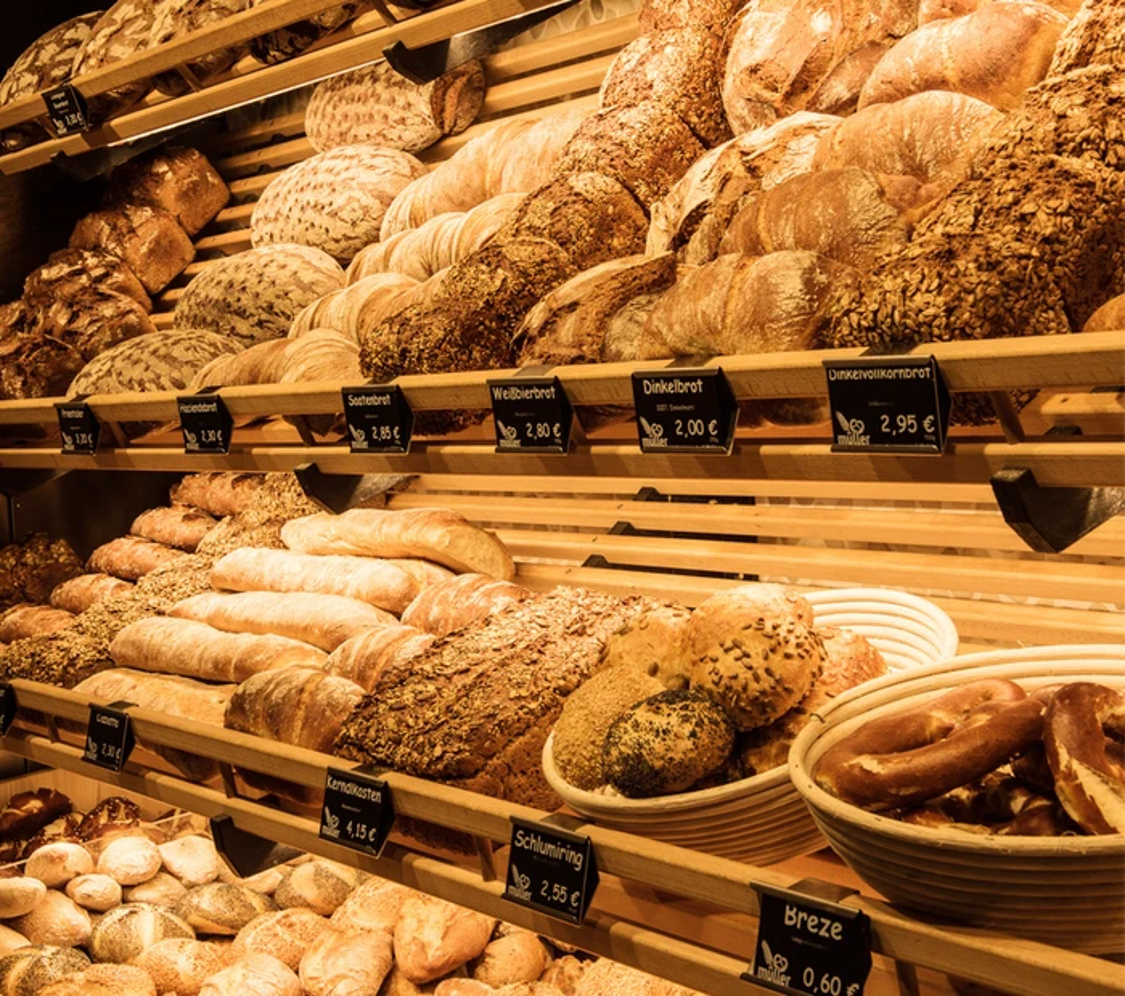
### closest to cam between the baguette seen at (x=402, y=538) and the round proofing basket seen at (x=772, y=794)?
the round proofing basket

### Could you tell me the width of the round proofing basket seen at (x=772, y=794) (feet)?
about 0.9 feet

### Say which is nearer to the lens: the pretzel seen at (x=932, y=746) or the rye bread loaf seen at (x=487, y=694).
the pretzel

